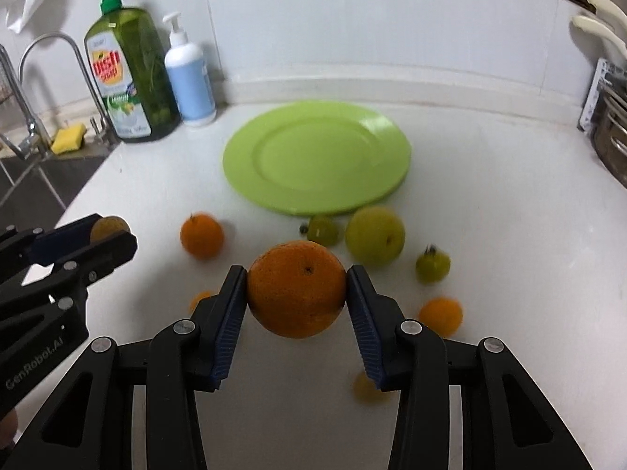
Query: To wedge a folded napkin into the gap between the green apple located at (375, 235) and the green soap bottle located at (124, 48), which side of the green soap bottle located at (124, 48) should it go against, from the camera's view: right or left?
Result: right
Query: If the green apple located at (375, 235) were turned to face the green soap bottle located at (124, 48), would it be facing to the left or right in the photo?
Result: left
